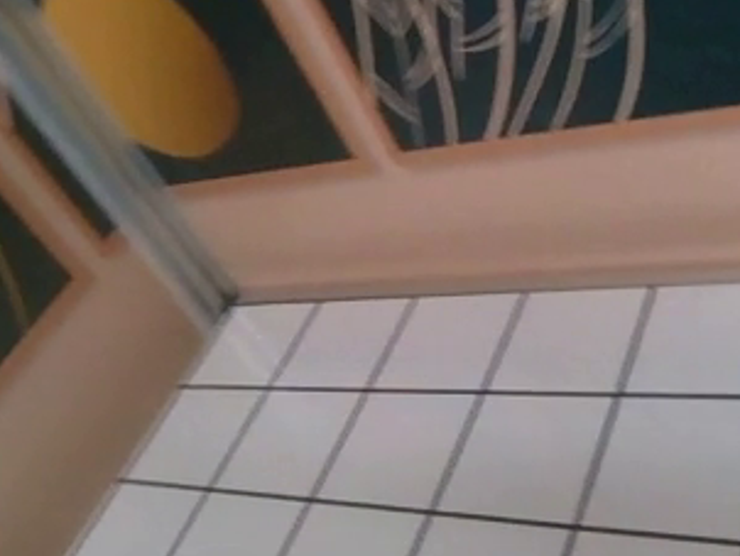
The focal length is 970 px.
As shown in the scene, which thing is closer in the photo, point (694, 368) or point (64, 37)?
point (694, 368)

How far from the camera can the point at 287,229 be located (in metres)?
0.861

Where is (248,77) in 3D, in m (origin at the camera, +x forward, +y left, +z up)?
(0.748, 0.091, 0.151)

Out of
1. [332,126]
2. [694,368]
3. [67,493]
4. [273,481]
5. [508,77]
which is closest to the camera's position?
[694,368]

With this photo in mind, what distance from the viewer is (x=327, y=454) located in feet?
2.283

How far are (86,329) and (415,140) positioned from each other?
0.344 m

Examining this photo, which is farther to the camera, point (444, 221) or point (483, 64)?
point (444, 221)

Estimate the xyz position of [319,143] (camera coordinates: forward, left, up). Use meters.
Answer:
(0.768, 0.038, 0.104)

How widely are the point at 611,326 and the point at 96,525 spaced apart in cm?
42.6

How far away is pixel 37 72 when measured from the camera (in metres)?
0.814

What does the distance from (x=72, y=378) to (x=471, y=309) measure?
0.354 meters

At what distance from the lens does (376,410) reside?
0.708 m

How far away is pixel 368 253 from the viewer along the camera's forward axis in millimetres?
838

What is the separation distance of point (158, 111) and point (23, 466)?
0.312 metres

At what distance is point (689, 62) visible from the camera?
1.908ft

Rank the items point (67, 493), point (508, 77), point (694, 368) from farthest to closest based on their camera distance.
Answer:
1. point (67, 493)
2. point (508, 77)
3. point (694, 368)

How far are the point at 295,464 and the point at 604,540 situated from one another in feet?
0.830

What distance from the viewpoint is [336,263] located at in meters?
0.864

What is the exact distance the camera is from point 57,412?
82.4 cm

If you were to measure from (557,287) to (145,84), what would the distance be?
37.0 centimetres

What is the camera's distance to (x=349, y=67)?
69.9cm

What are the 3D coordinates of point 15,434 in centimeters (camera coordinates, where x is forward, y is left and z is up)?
(79.2, 28.7, -12.8)
